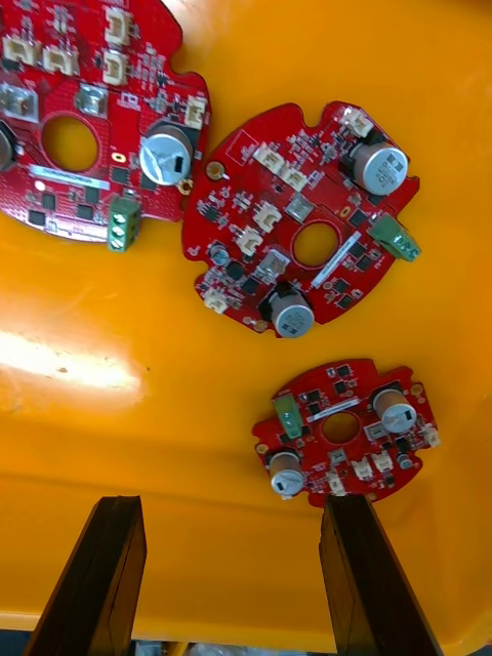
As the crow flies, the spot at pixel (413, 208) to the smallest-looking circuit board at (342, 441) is 12.2 centimeters.
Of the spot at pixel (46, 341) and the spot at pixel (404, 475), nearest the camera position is the spot at pixel (46, 341).
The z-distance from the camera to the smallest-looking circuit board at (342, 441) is 21.4 centimeters.
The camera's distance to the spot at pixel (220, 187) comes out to 14.2 centimeters.
